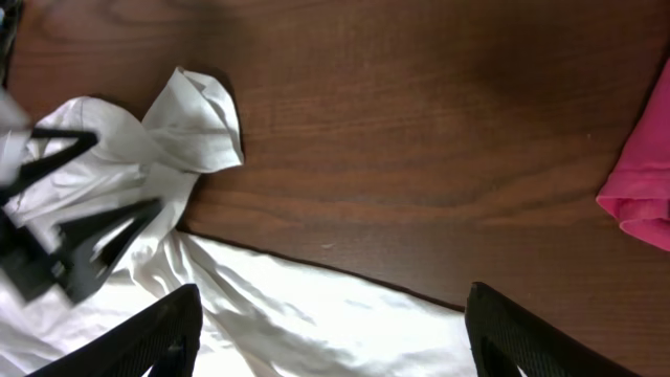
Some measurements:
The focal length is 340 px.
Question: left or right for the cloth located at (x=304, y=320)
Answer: I'd say left.

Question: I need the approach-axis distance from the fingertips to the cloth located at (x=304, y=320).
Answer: 142 millimetres more.

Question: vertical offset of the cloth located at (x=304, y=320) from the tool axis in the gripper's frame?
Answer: Target offset 151 millimetres down.

